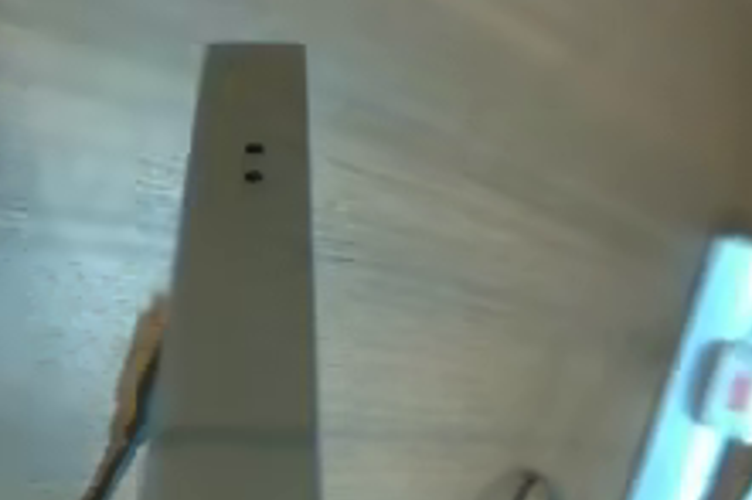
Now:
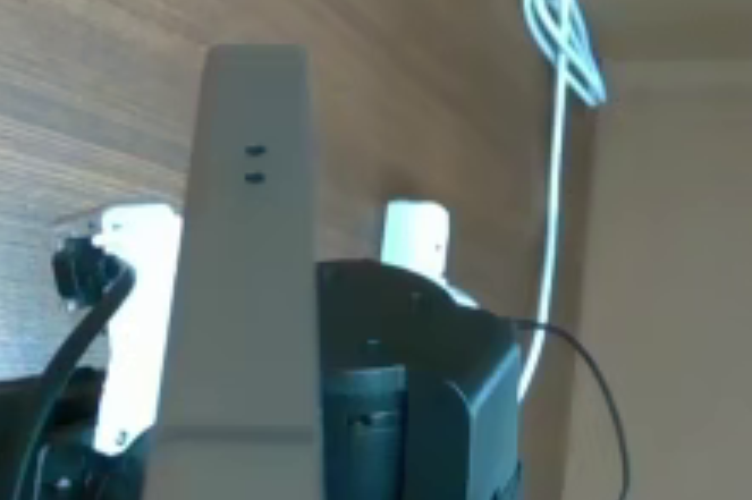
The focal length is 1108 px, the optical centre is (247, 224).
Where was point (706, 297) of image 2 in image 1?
out of view
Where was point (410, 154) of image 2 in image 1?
[750, 180]
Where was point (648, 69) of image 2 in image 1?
out of view
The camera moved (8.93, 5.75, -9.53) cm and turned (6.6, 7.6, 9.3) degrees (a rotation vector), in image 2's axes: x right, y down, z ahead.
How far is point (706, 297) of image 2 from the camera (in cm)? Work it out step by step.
In image 1: out of view, so can't triangulate
Depth: about 100.3 cm
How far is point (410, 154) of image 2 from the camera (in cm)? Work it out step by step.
In image 1: (750, 180)
Lens distortion: small
Corrected for the turn = (750, 180) rotated by (-6.6, -7.6, -9.3) degrees = (579, 241)
Disparity in x = 579 - 410 = 169 px
Pixels from centre = 579 - 247 = 332 px
Depth = (focal length * move right - pixels from centre * move ahead) / disparity = (1108 * 8.93 - 332 * (-9.53)) / 169 = (9894.44 - (-3163.96)) / 169 = 13058.4 / 169 = 77.3 cm
